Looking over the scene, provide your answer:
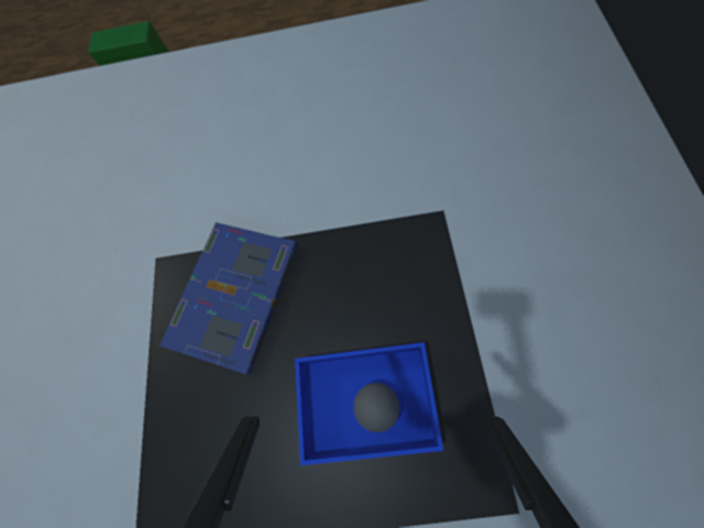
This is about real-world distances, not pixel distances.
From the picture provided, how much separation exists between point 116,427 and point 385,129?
608 mm

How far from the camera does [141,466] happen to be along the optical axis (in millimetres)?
464

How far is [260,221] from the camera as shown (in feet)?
1.874

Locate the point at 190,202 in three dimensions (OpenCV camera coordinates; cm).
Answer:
(-27.3, -10.4, 59.8)

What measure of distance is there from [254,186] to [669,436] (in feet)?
2.155

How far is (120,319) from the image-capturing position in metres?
0.540

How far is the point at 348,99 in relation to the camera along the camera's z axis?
637 millimetres

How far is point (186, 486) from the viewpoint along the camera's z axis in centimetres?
45.0

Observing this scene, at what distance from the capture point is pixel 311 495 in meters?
0.431

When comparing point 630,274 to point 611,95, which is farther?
point 611,95

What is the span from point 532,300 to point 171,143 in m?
0.661

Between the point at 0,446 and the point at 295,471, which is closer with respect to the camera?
the point at 295,471

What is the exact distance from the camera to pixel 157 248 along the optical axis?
57.5 cm

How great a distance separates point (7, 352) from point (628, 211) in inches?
37.55

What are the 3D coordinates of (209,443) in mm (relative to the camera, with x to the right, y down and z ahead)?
(-188, 237, 464)

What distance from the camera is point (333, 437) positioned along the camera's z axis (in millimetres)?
448

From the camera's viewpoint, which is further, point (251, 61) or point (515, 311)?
point (251, 61)
